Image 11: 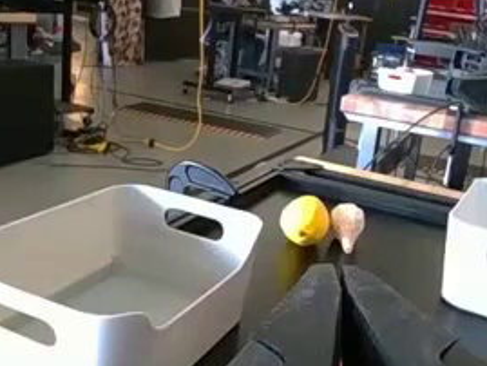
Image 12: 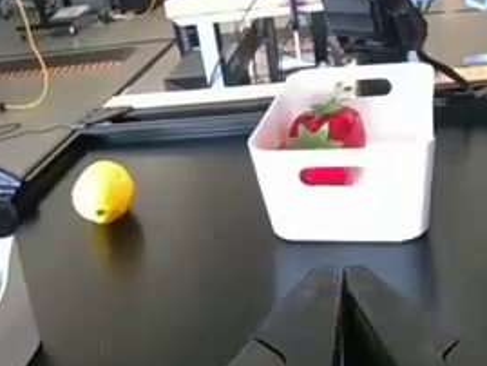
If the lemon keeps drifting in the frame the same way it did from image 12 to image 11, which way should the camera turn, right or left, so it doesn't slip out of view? Right
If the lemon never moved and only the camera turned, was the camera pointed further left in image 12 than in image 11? No
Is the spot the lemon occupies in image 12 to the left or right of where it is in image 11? Left
